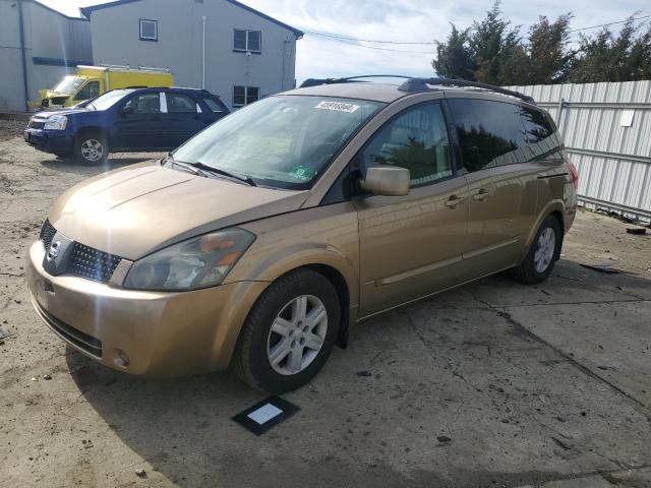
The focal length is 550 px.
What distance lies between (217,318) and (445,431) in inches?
54.4

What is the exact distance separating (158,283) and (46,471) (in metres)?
0.98

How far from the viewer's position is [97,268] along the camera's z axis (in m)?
2.80

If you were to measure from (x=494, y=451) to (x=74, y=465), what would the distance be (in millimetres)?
2074

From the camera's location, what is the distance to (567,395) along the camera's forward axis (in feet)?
11.3

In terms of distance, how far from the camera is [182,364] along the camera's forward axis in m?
2.79

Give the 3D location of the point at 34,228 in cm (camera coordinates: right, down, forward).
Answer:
(-343, -19, 646)

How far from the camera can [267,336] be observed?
2996mm

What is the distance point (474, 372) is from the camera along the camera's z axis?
366cm

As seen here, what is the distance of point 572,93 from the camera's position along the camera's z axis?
1077 centimetres

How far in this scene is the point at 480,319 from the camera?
457 cm

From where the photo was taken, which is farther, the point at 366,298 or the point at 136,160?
the point at 136,160

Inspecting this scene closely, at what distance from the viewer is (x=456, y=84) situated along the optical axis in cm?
456

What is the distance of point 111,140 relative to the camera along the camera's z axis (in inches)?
464

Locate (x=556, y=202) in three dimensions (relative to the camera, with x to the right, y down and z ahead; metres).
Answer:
(2.29, -0.41, 5.42)

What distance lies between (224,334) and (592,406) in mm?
2285

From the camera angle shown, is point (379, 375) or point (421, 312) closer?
point (379, 375)

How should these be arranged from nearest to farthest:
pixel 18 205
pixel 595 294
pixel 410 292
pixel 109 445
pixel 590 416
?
pixel 109 445, pixel 590 416, pixel 410 292, pixel 595 294, pixel 18 205

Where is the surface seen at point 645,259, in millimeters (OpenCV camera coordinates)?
(4152, 205, 7113)

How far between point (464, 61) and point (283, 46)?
480 inches

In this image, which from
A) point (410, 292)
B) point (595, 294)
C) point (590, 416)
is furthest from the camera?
point (595, 294)

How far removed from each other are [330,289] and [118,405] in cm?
136

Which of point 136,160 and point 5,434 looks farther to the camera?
point 136,160
